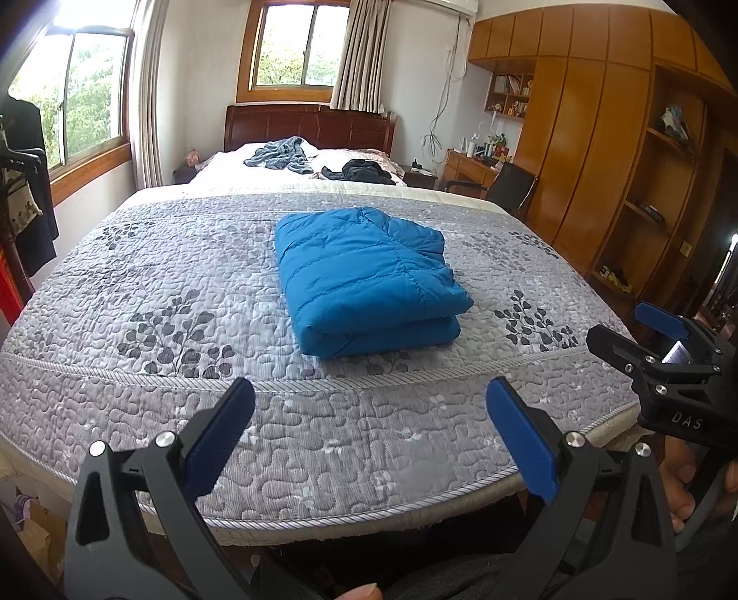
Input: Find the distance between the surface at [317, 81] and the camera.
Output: Its depth is about 2.26 m.
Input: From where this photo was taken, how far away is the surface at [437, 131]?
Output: Maybe 2.73 m.
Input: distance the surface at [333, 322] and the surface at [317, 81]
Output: Approximately 3.09 m.
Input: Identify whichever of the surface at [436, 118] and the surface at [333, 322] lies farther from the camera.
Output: The surface at [436, 118] lies farther out.
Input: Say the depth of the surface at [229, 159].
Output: Estimated at 2.15 m.
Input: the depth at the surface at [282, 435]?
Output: I'd say 0.28 m.
